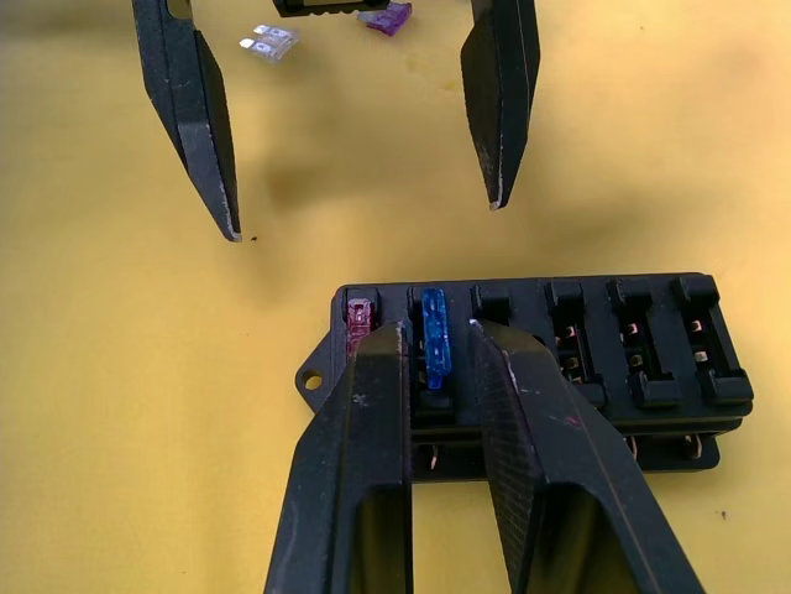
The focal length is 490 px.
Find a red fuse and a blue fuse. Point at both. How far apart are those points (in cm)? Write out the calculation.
Red fuse: at (361, 314), depth ≈ 11.3 cm
Blue fuse: at (431, 333), depth ≈ 10.5 cm
Offset in the image plane ≈ 1.6 cm
Depth offset = 11.3 - 10.5 = 0.8 cm
Total distance = sqrt(offset in the image plane^2 + depth offset^2) = sqrt(1.6^2 + 0.8^2) = 1.8 cm
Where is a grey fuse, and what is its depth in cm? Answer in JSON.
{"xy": [270, 42], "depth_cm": 18.8}
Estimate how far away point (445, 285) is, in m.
0.117
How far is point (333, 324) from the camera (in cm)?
11.8
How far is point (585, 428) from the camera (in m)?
0.065
